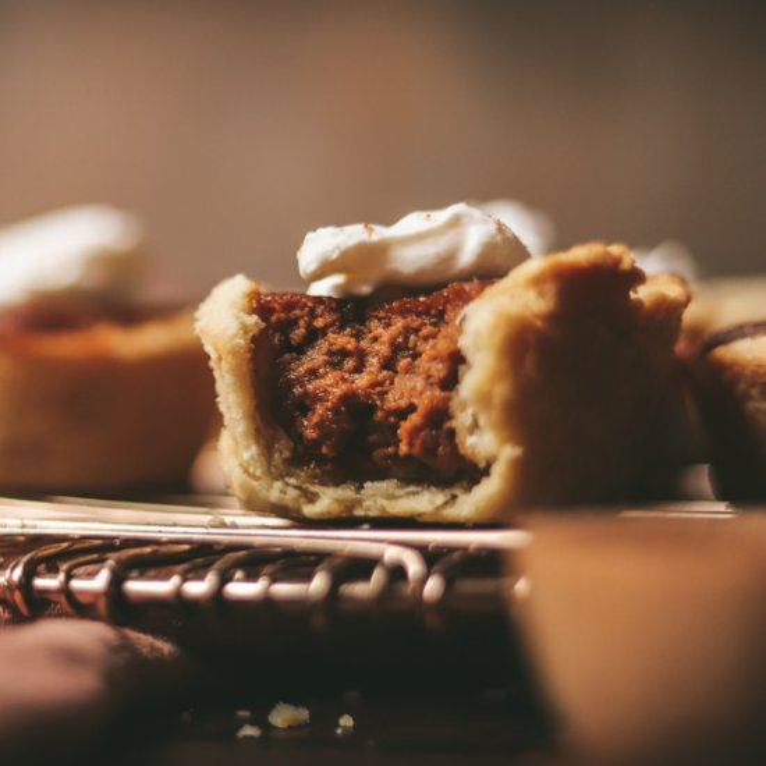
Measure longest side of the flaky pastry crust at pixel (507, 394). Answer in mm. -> 59
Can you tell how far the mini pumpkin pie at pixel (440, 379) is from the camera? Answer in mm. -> 219
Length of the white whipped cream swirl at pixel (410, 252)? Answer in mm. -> 30
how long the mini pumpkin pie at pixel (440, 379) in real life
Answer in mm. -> 60
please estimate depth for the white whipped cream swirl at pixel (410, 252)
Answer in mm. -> 228
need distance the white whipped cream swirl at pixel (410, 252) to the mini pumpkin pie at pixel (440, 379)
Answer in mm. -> 19
